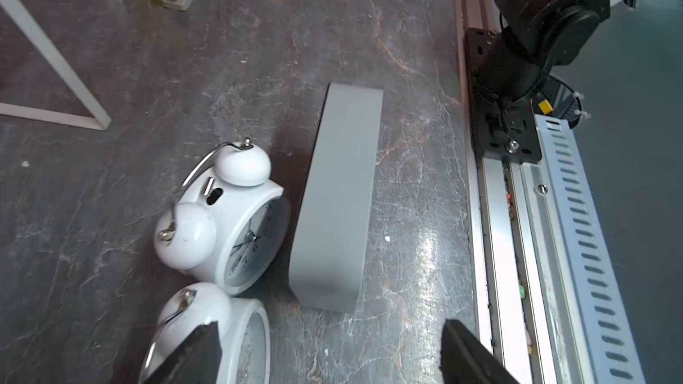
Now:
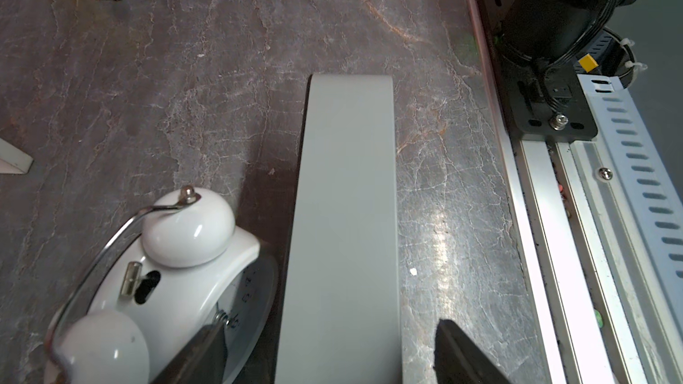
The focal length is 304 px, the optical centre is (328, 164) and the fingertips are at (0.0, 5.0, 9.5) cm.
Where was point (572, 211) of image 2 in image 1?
[515, 214]
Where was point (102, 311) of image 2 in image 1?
[188, 202]
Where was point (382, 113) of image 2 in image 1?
[372, 113]
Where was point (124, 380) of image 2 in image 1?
[203, 240]
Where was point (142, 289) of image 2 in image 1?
[211, 197]
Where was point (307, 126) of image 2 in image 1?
[323, 119]
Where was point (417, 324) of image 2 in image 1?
[385, 274]
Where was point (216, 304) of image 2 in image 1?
[252, 218]
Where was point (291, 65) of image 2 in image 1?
[312, 77]
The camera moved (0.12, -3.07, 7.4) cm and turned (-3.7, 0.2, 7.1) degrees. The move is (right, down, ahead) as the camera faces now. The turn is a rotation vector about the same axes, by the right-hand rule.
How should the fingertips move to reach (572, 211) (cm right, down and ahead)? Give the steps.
Same point in image 1: (515, 214)
Lens distortion: small
Without the rotation = (515, 214) rotated by (3.7, -0.2, -7.1) degrees = (516, 171)
Shift in x = 516 - 572 = -56 px
Pixels from centre = 516 - 328 = 188 px
Depth = (focal length · move right - pixels from centre · move ahead) / shift = (304 · 0.12 - 188 · 7.4) / (-56) = (36.48 - 1391.2) / (-56) = -1354.72 / (-56) = 24.2 cm
Right of the camera ≈ 19.6 cm
Down from the camera ≈ 3.5 cm
Offset = (right, down, depth) - fingertips = (19.6, 3.5, 24.2) - (0.0, 5.0, 9.5) = (19.6, -1.5, 14.7) cm
If I closed now, would that point be between the fingertips? no
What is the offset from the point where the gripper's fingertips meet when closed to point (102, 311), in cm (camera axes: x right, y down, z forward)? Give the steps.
Same point in image 1: (188, 202)
Lens distortion: small
Without the rotation = (188, 202) rotated by (3.7, -0.2, -7.1) degrees = (192, 199)
Shift in y = 199 - 311 = -112 px
Pixels from centre = 199 - 164 = 35 px
Depth = (focal length · move down - pixels from centre · move ahead) / shift = (304 · (-3.07) - 35 · 7.4) / (-112) = (-933.28 - 259) / (-112) = -1192.28 / (-112) = 10.6 cm
Right of the camera ≈ -7.9 cm
Down from the camera ≈ 4.8 cm
Offset = (right, down, depth) - fingertips = (-7.9, 4.8, 10.6) - (0.0, 5.0, 9.5) = (-7.9, -0.2, 1.1) cm
If I closed now, would that point be between the fingertips? no
